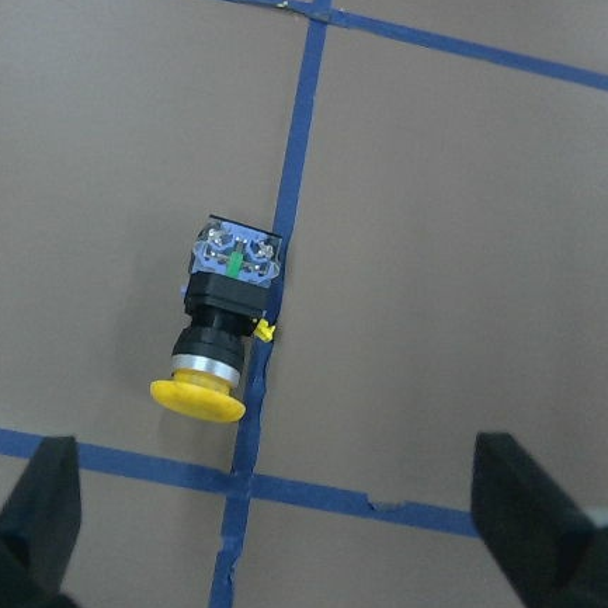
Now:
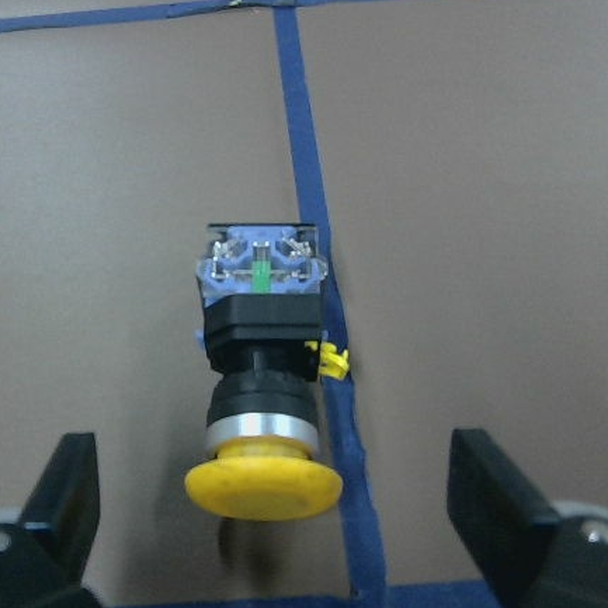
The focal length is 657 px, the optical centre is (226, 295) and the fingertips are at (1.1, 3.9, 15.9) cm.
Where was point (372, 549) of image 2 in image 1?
[251, 450]
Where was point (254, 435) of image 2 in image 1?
[201, 370]
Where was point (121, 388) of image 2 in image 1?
[120, 302]
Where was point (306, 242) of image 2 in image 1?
[271, 246]
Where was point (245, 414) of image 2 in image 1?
[199, 356]
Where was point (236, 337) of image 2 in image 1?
[206, 303]
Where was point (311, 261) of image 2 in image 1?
[270, 263]
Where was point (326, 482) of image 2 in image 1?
[236, 409]
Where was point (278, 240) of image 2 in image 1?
[253, 241]
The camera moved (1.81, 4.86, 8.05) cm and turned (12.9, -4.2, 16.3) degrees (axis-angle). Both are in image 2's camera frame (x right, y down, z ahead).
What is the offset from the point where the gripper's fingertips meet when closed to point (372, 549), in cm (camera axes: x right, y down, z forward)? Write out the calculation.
Match in image 1: (251, 450)
Lens distortion: small
With the camera's turn undone = (251, 450) rotated by (-12.9, 4.2, -16.3) degrees = (372, 596)
Shift in y = 596 − 549 = 47 px
Pixels from centre = 596 − 295 = 301 px
Depth = (focal length × move down − pixels from centre × move ahead) ÷ shift = (657 × 4.86 − 301 × 8.05) ÷ 47 = (3193.02 − 2423.05) ÷ 47 = 769.97 ÷ 47 = 16.4 cm
Right of the camera = (x − centre x) × depth ÷ focal length = (372 − 226) × 16.4 ÷ 657 = 3.6 cm
Down from the camera = (y − centre y) × depth ÷ focal length = (549 − 295) × 16.4 ÷ 657 = 6.3 cm
From the fingertips = (right, down, depth) − fingertips = (3.6, 6.3, 16.4) − (1.1, 3.9, 15.9) = (2.5, 2.4, 0.5) cm
Would closing now pinch that exact spot? no
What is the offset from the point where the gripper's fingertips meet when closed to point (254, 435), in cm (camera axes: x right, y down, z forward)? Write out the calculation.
Match in image 1: (201, 370)
Lens distortion: small
With the camera's turn undone = (201, 370) rotated by (-12.9, 4.2, -16.3) degrees = (294, 522)
Shift in y = 522 − 435 = 87 px
Pixels from centre = 522 − 295 = 227 px
Depth = (focal length × move down − pixels from centre × move ahead) ÷ shift = (657 × 4.86 − 227 × 8.05) ÷ 87 = (3193.02 − 1827.35) ÷ 87 = 1365.67 ÷ 87 = 15.7 cm
Right of the camera = (x − centre x) × depth ÷ focal length = (254 − 226) × 15.7 ÷ 657 = 0.7 cm
Down from the camera = (y − centre y) × depth ÷ focal length = (435 − 295) × 15.7 ÷ 657 = 3.3 cm
From the fingertips = (right, down, depth) − fingertips = (0.7, 3.3, 15.7) − (1.1, 3.9, 15.9) = (-0.4, -0.6, -0.2) cm
Would closing now pinch that exact spot? yes
